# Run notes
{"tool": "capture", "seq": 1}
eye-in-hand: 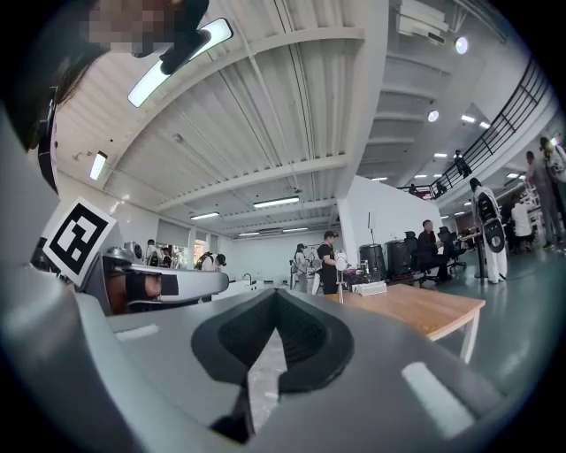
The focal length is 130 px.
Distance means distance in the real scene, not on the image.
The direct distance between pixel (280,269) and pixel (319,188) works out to 12.7 feet.
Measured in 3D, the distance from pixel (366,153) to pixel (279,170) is 22.5 feet.
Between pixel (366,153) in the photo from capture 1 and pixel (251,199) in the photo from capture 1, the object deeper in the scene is pixel (366,153) in the photo from capture 1.
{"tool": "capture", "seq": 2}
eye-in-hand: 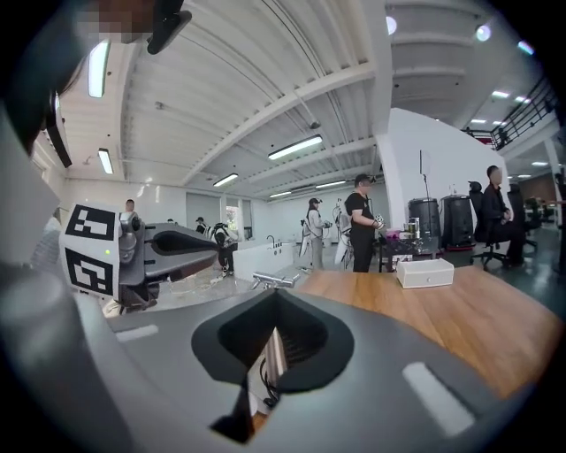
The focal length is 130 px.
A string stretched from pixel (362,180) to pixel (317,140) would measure 4.2 feet.
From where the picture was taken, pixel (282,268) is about 10.8 feet away.
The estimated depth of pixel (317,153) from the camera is 10.9 feet.
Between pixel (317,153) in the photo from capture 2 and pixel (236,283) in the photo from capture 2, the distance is 12.4 feet.
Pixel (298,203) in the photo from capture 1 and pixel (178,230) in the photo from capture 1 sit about 15.0 feet from each other.
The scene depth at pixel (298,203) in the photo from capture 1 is 14.3 feet.
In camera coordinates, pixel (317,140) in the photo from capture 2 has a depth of 7.3 feet.
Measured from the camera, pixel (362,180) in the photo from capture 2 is 4.9 feet away.
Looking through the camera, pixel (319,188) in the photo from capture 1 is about 11.7 feet away.
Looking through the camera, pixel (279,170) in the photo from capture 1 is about 8.3 feet away.
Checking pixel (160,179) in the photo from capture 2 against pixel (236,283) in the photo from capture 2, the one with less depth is pixel (236,283) in the photo from capture 2.
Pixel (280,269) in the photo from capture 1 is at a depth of 18.7 feet.
